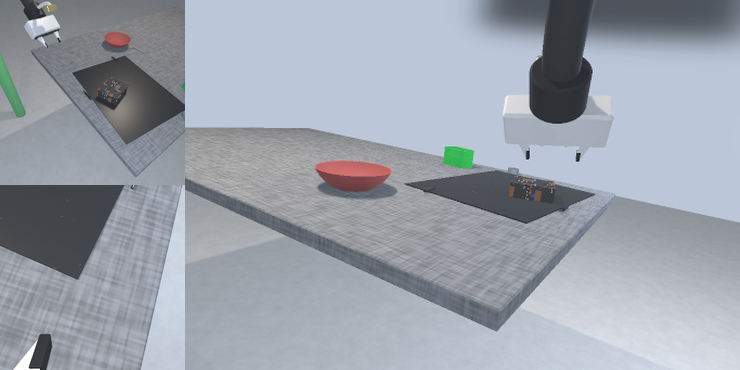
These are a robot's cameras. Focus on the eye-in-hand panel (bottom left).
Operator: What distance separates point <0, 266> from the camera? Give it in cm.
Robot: Around 27.7 centimetres.
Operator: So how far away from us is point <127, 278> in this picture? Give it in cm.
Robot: Estimated at 28.1 centimetres.
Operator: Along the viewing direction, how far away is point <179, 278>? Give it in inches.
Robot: Roughly 44.8 inches.
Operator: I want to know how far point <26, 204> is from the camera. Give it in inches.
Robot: Approximately 11.8 inches.
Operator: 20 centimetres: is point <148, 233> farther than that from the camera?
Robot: Yes
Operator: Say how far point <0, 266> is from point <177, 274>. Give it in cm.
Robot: Around 99.4 centimetres.
